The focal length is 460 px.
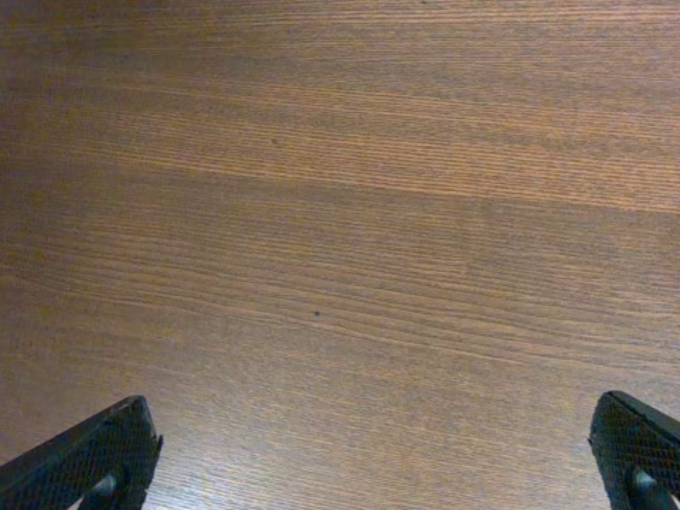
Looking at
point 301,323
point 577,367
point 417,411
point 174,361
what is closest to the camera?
point 577,367

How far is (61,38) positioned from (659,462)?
1.599 feet

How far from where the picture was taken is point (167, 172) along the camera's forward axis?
367mm

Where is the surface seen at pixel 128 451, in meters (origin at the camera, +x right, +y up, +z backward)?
(-0.039, -0.037, -0.088)

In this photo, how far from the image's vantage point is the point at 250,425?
13.20 inches

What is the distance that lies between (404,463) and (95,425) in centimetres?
26.3

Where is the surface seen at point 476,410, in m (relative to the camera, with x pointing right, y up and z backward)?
(0.090, -0.101, -0.293)

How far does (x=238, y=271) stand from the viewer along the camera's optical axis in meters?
0.346

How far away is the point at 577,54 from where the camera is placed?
0.949 feet

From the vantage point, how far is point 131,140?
1.240ft

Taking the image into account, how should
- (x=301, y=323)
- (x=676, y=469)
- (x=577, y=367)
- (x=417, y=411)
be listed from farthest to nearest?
(x=301, y=323), (x=417, y=411), (x=577, y=367), (x=676, y=469)

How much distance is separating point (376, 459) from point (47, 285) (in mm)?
295

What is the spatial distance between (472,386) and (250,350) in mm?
158

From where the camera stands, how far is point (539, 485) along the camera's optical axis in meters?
0.280

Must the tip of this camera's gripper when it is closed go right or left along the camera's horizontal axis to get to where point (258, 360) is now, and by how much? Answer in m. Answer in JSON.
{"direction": "left", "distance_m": 0.065}

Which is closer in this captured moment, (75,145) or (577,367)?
(577,367)

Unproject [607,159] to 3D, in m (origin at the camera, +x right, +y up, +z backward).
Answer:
(0.171, 0.061, -0.280)

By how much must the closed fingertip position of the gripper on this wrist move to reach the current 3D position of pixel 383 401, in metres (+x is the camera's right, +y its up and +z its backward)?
(0.023, -0.066, -0.216)

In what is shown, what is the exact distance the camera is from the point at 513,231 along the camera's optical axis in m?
0.294

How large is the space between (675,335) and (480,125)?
0.180 m

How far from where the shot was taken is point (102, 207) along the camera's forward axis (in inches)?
15.00

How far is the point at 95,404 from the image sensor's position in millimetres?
371

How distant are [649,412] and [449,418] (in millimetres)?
236

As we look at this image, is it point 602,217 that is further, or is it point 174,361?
point 174,361

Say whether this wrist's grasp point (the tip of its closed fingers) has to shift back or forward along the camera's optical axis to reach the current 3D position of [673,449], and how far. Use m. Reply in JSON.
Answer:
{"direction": "back", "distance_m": 0.028}

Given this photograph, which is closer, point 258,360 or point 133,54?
point 258,360

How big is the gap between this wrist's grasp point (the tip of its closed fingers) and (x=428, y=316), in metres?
0.217
